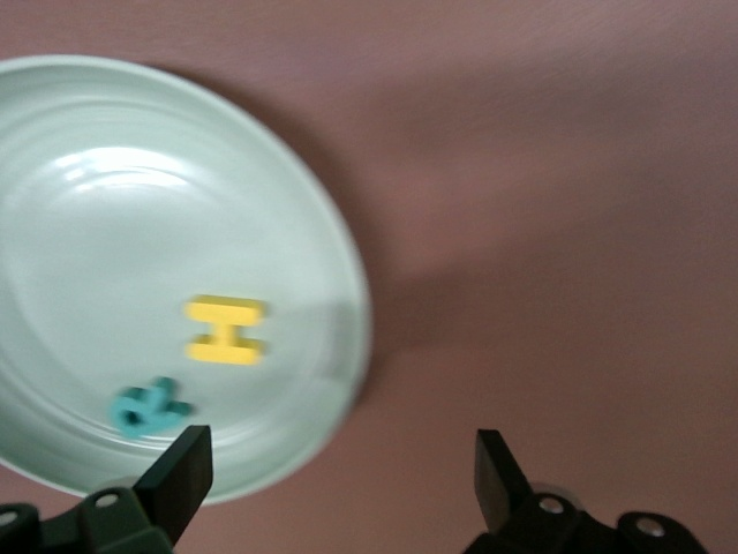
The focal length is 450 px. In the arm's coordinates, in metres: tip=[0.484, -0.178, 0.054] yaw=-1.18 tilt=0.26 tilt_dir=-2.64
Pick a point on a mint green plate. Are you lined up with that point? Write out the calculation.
Mint green plate: at (150, 196)
Where the gripper would land: (346, 399)
Gap right in the picture ≈ -0.080 m
Gap up in the picture ≈ 0.087 m
Picture right, in the arm's axes = (cos(yaw), sin(yaw)) = (cos(-1.18), sin(-1.18)) = (0.381, -0.925)
Picture up, in the arm's axes = (-sin(yaw), cos(yaw)) = (0.925, 0.381)
Move = gap right × picture right + gap up × picture up = -0.080 × (0.381, -0.925) + 0.087 × (0.925, 0.381) = (0.050, 0.107) m
New position = tip + move = (0.484, -0.178) + (0.050, 0.107) = (0.534, -0.071) m
Distance to move = √(0.050² + 0.107²) = 0.118 m
Lined up (within 0.02 m)? 0.118 ≥ 0.02, so no
